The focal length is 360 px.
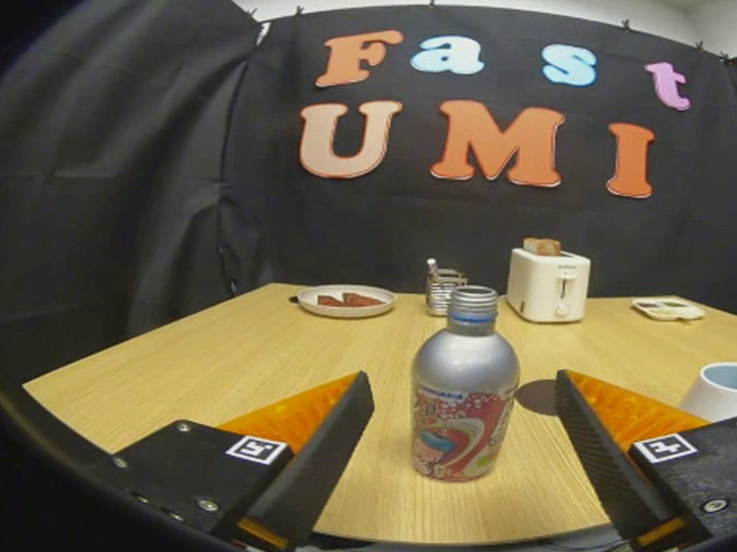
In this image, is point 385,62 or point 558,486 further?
point 385,62

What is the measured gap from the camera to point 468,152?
2.549 ft

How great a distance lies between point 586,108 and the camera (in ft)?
2.228

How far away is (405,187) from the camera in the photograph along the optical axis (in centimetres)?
83.0

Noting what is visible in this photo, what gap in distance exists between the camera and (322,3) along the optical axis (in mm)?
882

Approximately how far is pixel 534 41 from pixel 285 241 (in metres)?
0.905

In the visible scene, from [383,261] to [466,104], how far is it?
0.488 meters

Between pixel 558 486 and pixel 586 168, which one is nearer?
pixel 558 486

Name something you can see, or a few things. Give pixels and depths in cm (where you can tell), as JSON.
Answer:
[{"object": "small metal holder", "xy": [442, 289]}, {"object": "white cup", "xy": [728, 390]}, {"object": "small flat dish", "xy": [668, 307]}, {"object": "white toaster", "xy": [548, 284], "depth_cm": 55.3}, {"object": "round dark coaster", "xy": [538, 397], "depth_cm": 32.3}, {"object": "plate", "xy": [344, 301]}]

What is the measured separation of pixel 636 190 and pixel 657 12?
887mm

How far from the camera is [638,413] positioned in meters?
0.085

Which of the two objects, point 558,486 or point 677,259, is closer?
point 558,486

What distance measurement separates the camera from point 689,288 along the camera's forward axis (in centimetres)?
67.2

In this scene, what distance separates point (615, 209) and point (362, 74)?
0.761m

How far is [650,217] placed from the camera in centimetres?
67.7

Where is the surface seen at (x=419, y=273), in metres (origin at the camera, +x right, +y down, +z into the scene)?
(0.121, -0.006, 0.859)

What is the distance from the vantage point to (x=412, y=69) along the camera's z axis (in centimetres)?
77.4

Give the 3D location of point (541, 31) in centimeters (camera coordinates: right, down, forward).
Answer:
(41.7, -75.8, 67.0)
